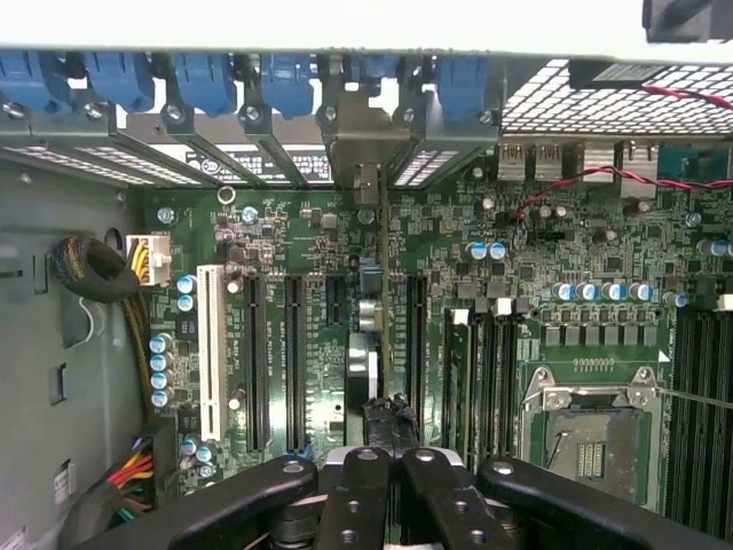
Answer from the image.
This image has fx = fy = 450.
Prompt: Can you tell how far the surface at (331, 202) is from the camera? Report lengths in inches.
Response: The depth is 8.9 in.

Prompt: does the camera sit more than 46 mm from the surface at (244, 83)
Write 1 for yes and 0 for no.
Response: 1

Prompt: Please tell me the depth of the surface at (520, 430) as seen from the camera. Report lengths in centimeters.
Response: Roughly 23.7 cm from the viewpoint.

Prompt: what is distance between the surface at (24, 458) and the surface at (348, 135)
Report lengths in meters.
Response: They're about 0.154 m apart.

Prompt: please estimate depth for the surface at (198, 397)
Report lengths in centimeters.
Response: 23.2 cm from the camera.

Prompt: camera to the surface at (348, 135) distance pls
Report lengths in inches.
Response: Its depth is about 4.6 in.

